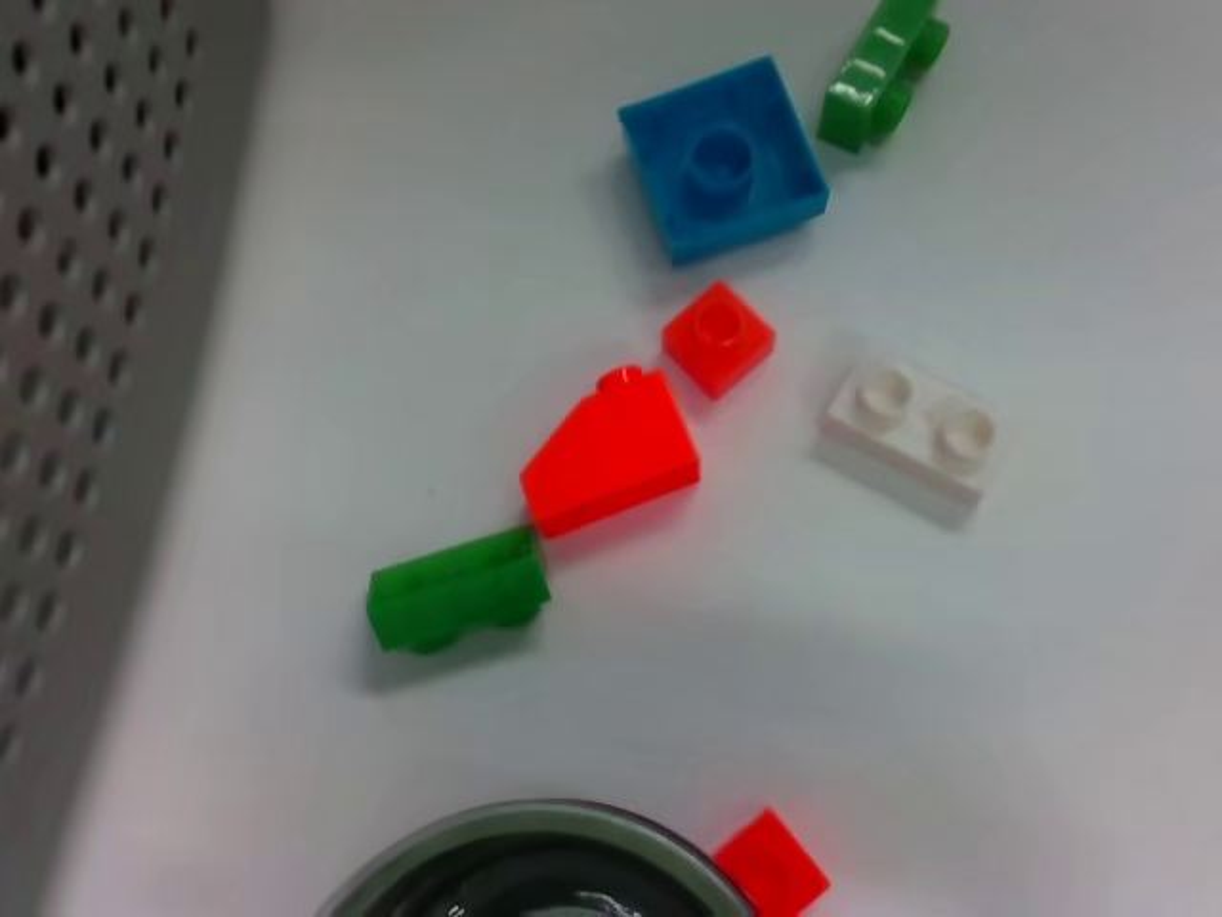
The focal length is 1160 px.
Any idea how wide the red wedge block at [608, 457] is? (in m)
0.022 metres
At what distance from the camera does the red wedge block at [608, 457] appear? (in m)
Its depth is about 0.207 metres.
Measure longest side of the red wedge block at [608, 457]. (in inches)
Around 1.2 inches, longest side.
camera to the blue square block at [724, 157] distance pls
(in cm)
22.7 centimetres, roughly.
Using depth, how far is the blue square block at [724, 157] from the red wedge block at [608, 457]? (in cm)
It's about 6.6 centimetres.
